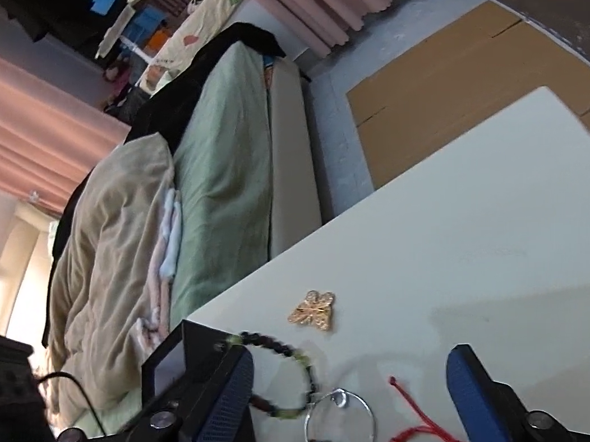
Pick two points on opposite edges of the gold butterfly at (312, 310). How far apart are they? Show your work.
Real size ≈ 2.7 cm
Edges: (309, 326), (318, 291)
Size in pixels = √((318 - 309)² + (326 - 291)²) = 36 px
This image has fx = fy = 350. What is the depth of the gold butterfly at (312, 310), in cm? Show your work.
Depth = focal length · real size / size in pixels = 350 · 2.7 / 36 = 26.3 cm
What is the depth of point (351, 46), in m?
1.347
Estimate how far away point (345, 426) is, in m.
0.200
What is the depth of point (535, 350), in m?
0.145
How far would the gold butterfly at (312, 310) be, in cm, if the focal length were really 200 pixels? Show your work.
Depth = focal length · real size / size in pixels = 200 · 2.7 / 36 = 15.0 cm
